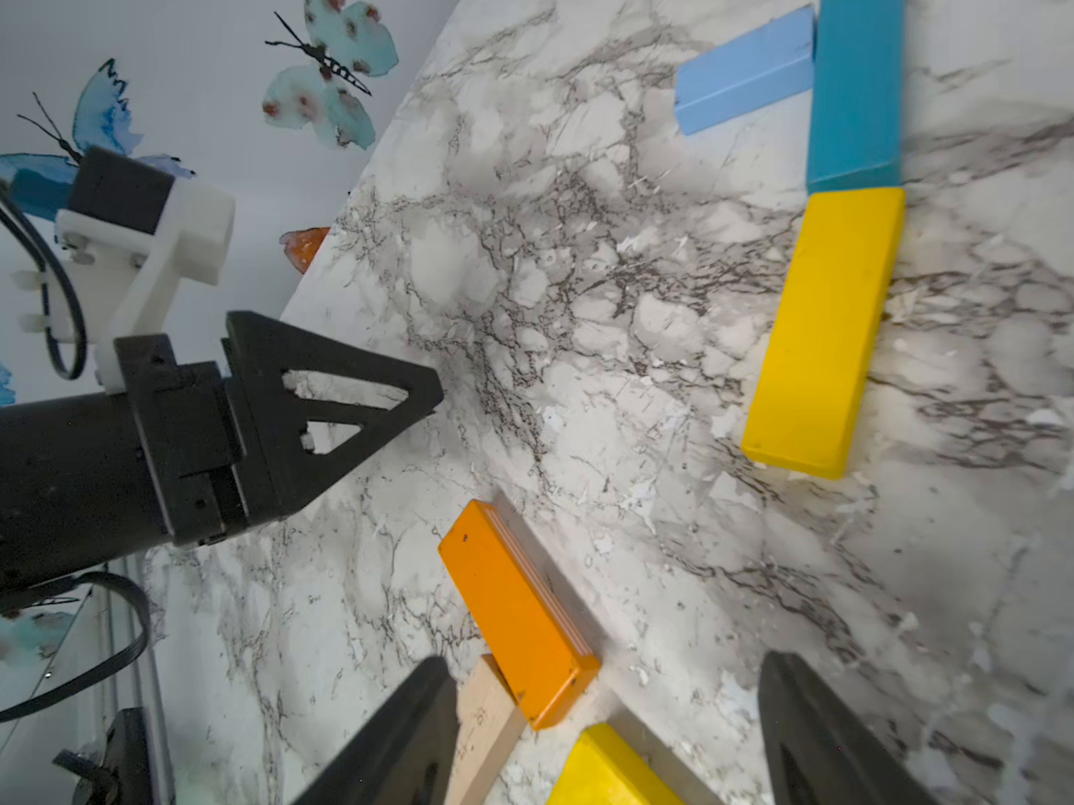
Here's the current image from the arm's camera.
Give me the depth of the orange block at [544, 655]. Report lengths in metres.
0.169 m.
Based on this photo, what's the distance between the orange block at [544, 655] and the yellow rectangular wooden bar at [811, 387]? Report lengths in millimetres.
125 mm.
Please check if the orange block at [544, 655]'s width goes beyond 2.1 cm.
Yes.
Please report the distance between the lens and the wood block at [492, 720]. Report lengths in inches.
6.8 in.
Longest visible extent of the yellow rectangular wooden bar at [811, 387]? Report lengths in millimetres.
90 mm.
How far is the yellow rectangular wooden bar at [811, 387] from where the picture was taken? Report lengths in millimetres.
147 mm.
